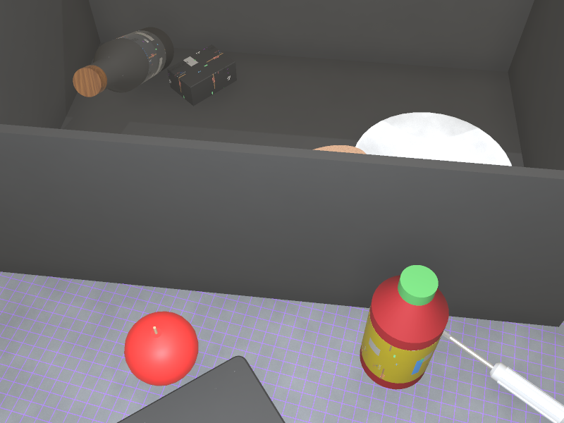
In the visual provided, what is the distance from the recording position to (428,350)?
521 mm

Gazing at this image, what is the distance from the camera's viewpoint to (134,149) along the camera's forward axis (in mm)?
479

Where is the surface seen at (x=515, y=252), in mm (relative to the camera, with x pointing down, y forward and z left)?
(35, 529, -201)

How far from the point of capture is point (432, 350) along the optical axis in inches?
20.99

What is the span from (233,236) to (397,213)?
151 mm

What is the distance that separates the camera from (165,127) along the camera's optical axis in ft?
2.590

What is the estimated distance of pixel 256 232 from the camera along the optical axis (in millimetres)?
549

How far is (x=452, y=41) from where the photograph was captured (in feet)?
2.711

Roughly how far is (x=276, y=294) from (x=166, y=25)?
44.1 cm

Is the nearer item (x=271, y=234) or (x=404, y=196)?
(x=404, y=196)

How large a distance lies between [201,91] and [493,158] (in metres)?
0.377

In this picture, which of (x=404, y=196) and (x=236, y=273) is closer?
(x=404, y=196)

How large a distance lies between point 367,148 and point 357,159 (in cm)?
28.8

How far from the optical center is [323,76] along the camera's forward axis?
85.0 cm

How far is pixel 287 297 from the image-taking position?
24.98 inches

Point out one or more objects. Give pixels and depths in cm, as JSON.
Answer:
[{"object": "screwdriver", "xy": [518, 385], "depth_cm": 56.5}]

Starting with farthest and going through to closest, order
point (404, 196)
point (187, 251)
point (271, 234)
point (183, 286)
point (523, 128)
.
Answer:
point (523, 128)
point (183, 286)
point (187, 251)
point (271, 234)
point (404, 196)

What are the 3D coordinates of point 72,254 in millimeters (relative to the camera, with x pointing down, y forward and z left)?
(43, 615, 210)
